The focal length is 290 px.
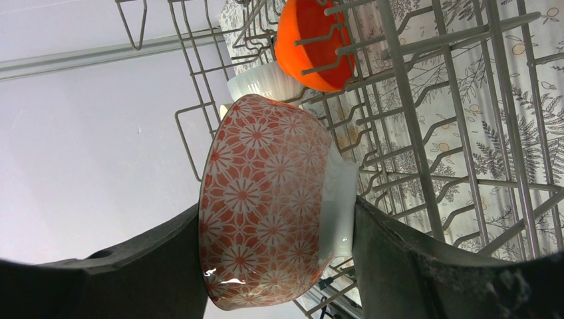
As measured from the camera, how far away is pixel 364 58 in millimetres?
352

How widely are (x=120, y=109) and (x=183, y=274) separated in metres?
0.74

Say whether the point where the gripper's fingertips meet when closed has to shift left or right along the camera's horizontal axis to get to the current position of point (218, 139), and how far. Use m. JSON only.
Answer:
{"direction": "left", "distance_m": 0.025}

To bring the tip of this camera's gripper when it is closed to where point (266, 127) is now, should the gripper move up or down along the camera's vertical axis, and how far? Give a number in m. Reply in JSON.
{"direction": "up", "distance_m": 0.033}

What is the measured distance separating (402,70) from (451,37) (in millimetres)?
37

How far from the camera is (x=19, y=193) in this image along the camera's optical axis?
0.63m

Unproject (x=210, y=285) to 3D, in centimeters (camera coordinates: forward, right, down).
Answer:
(11.0, -2.9, 4.7)

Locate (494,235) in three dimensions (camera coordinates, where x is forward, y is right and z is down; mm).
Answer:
(279, 206, 72)

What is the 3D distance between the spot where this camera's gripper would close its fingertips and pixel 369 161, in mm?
274

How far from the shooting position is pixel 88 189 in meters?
0.68

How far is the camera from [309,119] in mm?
132

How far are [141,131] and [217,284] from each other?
71.7 centimetres

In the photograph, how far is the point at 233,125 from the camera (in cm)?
11.8

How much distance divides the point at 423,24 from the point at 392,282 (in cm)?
27.3

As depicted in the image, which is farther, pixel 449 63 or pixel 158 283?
pixel 449 63

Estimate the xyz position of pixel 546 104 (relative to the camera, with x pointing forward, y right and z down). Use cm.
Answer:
(21.0, 19.3, -4.3)

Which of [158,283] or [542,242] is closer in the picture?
[158,283]

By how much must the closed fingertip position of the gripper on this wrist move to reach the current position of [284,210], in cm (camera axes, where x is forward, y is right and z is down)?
(-3.9, 0.1, 0.0)

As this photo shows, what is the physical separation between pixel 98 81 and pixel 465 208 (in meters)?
0.79

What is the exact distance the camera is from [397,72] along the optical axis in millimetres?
118

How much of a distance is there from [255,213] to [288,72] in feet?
0.74

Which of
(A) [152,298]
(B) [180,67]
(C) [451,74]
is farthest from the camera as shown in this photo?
(B) [180,67]

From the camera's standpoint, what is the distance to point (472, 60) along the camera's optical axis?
24.5cm

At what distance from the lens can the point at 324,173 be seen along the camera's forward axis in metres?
0.12

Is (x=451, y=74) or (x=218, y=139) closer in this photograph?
(x=218, y=139)

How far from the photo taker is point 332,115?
450 mm

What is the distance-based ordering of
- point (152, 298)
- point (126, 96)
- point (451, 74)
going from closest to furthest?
point (152, 298) → point (451, 74) → point (126, 96)
